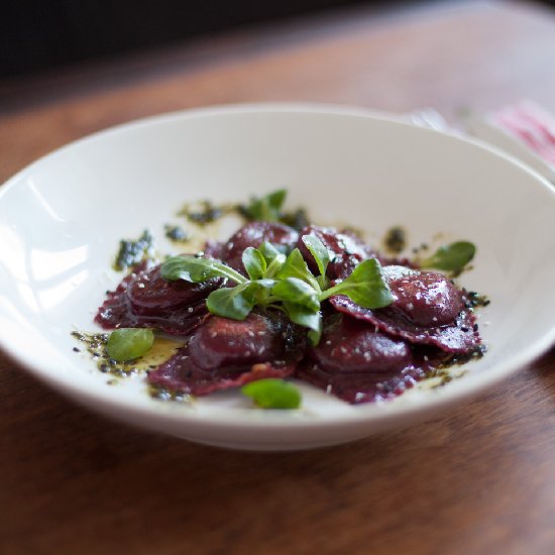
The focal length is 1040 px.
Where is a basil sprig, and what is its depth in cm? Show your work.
Position in the image: (283, 284)
Edge pixels: (161, 273), (390, 290)
Size in pixels = sqrt((390 - 161)^2 + (290 - 273)^2) = 230 px
Actual size: about 9.1 cm
Depth = focal length * actual size / size in pixels = 1040 * 9.1 / 230 = 41.1 cm
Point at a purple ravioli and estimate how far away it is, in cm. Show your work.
Position in the image: (231, 354)
Edge pixels: (148, 378), (302, 334)
Size in pixels = sqrt((302 - 148)^2 + (378 - 334)^2) = 160 px
Actual size: about 6.3 cm
Depth = focal length * actual size / size in pixels = 1040 * 6.3 / 160 = 41.0 cm
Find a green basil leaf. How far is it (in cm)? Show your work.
Position in the image: (197, 269)
Edge pixels: (160, 267), (245, 279)
Size in pixels = sqrt((245 - 160)^2 + (279 - 267)^2) = 86 px
Actual size: about 3.6 cm
Depth = focal length * actual size / size in pixels = 1040 * 3.6 / 86 = 43.5 cm
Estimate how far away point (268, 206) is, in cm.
53.0
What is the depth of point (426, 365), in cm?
42.0
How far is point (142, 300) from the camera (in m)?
0.447
